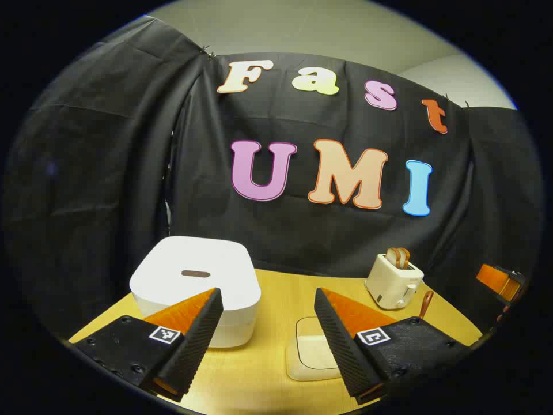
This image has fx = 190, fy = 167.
Looking through the camera, the surface at (170,316) is about 3 in away.
The surface at (169,226) sits 30 in from the camera.
From the lens, the surface at (293,238) is about 30 in away.
